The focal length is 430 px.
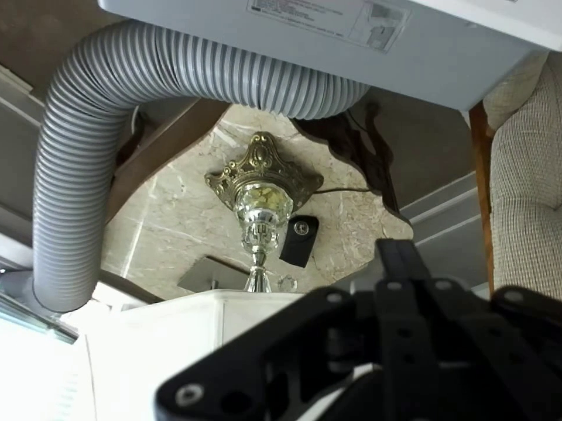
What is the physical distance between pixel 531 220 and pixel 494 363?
0.690 m

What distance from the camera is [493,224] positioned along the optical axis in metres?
0.728

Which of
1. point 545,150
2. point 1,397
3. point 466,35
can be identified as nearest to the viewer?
point 466,35

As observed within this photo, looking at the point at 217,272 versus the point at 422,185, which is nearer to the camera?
the point at 217,272

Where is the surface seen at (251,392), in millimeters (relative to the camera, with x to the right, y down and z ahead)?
(-6, 37, 88)

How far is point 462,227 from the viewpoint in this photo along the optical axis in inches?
61.06

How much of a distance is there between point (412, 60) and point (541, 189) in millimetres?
400

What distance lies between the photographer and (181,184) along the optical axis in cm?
91.2

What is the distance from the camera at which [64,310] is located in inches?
42.29

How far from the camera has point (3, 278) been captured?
1.185 metres

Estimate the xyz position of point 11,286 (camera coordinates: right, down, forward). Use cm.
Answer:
(-68.3, 19.4, 116.2)

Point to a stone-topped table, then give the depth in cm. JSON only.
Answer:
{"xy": [176, 193], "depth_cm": 92.9}

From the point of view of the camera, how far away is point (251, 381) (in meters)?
0.090

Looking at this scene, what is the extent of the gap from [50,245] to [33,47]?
761 millimetres

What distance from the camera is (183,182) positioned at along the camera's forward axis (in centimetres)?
90.7

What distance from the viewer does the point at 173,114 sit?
1.005 metres

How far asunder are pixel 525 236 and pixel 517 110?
0.261 metres

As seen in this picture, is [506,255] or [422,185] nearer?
[506,255]
